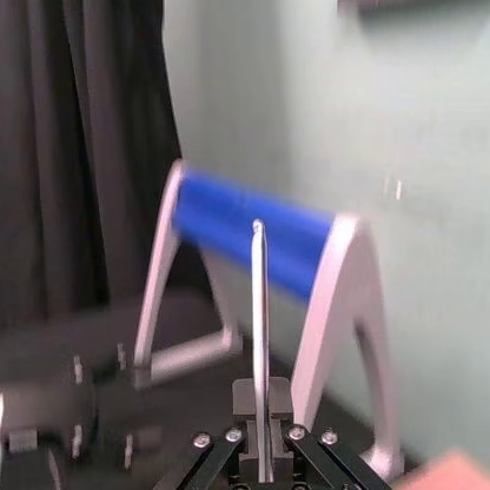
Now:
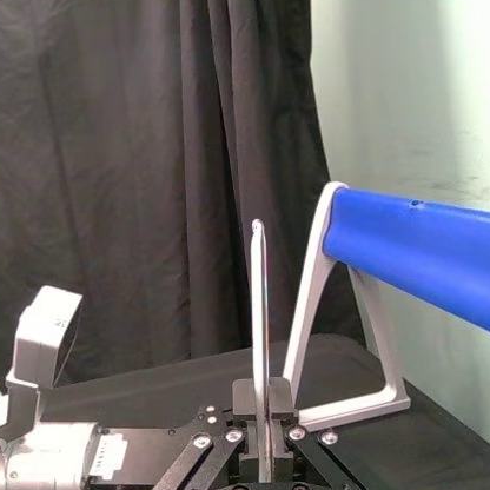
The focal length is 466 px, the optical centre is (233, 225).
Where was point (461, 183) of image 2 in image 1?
[290, 158]
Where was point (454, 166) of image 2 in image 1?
[285, 143]
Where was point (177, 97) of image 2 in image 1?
[25, 57]
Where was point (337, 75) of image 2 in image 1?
[188, 46]
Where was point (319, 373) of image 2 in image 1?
[170, 326]
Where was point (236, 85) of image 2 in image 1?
[89, 53]
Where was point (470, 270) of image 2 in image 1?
[276, 248]
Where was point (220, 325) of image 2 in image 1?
[76, 287]
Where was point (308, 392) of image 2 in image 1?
[160, 343]
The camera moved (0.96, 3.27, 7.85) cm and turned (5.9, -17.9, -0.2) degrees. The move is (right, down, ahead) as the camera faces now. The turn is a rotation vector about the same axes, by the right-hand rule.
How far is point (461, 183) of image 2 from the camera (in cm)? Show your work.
In image 1: (290, 158)
Lens distortion: small
Corrected for the turn = (290, 158) rotated by (-5.9, 17.9, 0.2) degrees = (448, 203)
Parallax in y = 203 - 183 = 20 px
Pixels from centre = 203 - 225 = -22 px
Depth = (focal length × move down - pixels from centre × move ahead) / parallax = (466 × 3.27 - (-22) × 7.85) / 20 = (1523.82 - (-172.7)) / 20 = 1696.52 / 20 = 84.8 cm
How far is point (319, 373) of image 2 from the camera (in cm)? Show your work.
In image 1: (170, 326)
Lens distortion: small
Corrected for the turn = (170, 326) rotated by (-5.9, 17.9, 0.2) degrees = (317, 379)
Parallax in y = 379 - 373 = 6 px, too small to triangulate
Depth ≈ 65.1 cm
